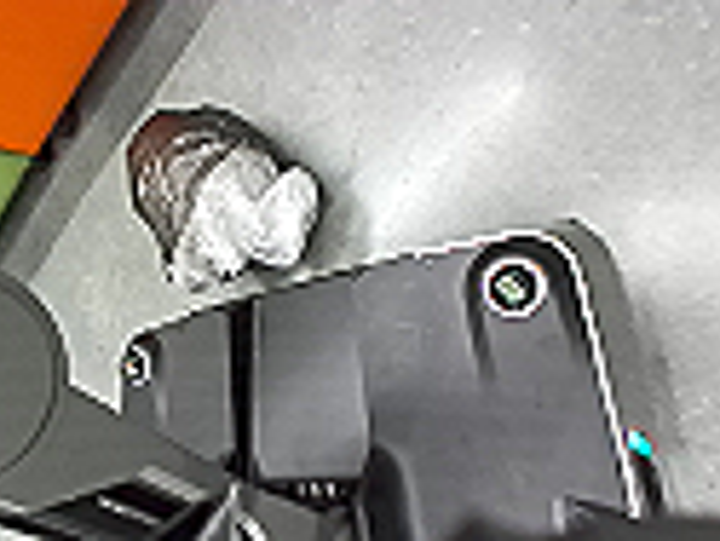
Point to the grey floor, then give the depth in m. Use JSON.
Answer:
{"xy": [423, 117], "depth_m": 0.842}

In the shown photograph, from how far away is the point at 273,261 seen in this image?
0.83 metres

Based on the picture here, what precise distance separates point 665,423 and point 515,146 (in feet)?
1.35

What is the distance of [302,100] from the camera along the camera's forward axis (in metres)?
0.96

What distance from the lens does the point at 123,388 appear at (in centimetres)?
75.6

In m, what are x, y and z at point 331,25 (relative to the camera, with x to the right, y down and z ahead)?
(-0.053, -0.441, 0.932)

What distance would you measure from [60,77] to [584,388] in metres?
1.22

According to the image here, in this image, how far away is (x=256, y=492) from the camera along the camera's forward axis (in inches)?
16.91

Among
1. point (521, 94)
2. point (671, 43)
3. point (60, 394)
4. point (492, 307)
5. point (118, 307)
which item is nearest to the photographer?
point (60, 394)

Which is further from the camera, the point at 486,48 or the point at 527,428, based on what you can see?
the point at 486,48

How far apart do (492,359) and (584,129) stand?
411 mm

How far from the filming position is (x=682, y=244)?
2.195 ft

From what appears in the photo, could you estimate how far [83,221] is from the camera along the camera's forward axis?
50.69 inches

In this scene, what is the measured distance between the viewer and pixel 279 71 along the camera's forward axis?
0.99 m

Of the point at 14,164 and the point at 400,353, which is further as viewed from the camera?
the point at 14,164

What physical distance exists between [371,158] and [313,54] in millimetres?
239

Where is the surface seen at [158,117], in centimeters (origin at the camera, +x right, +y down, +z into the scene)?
(-35.1, -26.6, 88.4)

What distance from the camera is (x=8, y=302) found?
11.01 inches
